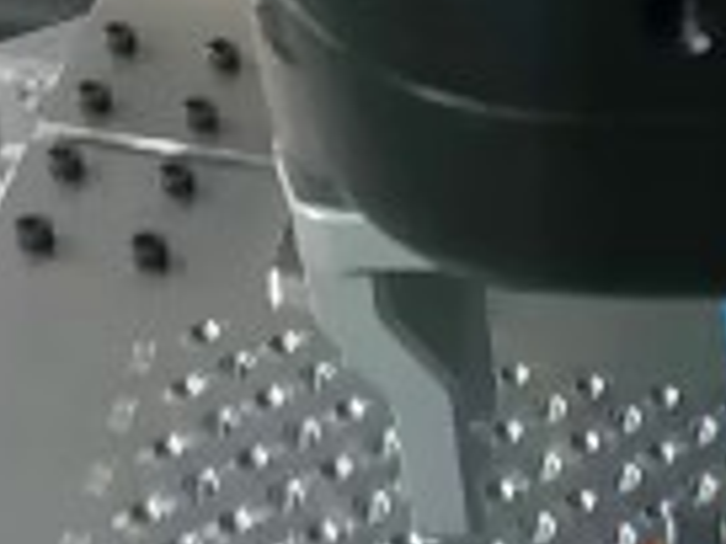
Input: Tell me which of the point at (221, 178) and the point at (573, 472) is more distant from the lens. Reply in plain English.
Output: My answer is the point at (221, 178).
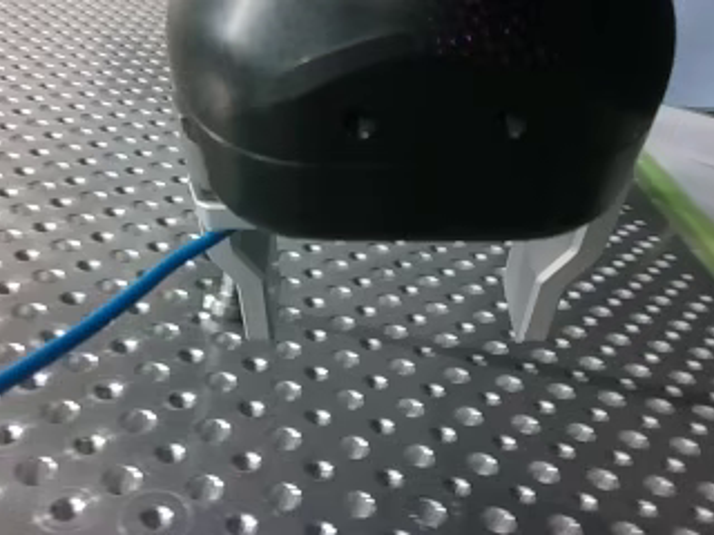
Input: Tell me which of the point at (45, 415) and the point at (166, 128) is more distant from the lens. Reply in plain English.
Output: My answer is the point at (166, 128).
